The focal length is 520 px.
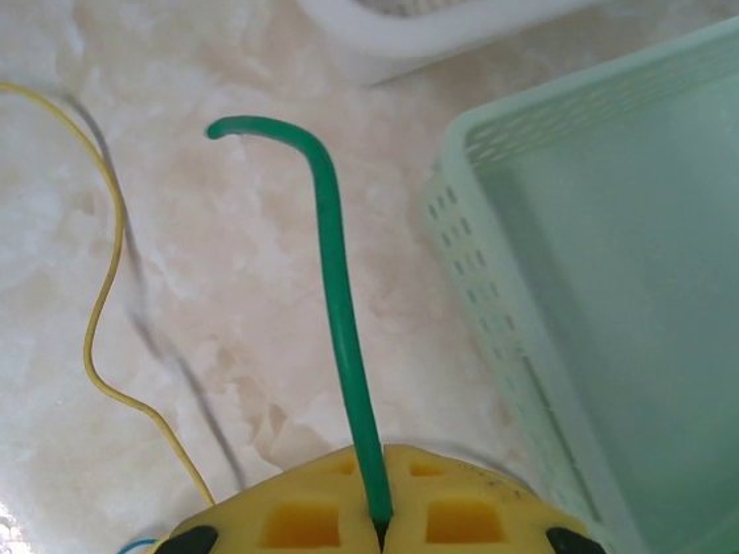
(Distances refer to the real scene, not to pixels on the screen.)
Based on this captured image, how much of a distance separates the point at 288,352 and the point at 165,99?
5.43 inches

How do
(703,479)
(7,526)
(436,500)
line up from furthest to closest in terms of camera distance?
(703,479)
(7,526)
(436,500)

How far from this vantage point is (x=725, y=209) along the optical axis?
0.312 metres

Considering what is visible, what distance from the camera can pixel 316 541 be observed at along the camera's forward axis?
0.072m

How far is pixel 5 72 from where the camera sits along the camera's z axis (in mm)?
243

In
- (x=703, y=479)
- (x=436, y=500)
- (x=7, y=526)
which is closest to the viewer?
(x=436, y=500)

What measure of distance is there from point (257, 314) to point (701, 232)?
26.4 centimetres

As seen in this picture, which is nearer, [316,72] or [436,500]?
[436,500]

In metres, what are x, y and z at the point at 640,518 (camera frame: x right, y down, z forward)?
(0.145, 0.129, 0.273)

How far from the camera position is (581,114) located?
10.03 inches

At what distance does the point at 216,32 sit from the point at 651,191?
0.853ft

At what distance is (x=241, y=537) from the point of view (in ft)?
0.206

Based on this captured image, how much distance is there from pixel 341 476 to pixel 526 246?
0.750 feet

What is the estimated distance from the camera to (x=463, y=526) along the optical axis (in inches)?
2.84

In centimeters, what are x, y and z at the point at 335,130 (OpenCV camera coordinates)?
(-1.8, -7.7, 27.2)

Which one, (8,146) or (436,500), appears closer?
(436,500)

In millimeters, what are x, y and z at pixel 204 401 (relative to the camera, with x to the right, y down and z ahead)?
(-76, 57, 240)

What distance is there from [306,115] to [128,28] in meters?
0.096

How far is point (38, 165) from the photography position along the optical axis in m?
0.240

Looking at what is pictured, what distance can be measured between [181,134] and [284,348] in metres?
0.116

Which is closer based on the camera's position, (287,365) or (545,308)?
(287,365)

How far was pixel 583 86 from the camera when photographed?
209mm

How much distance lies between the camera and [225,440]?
0.786 ft
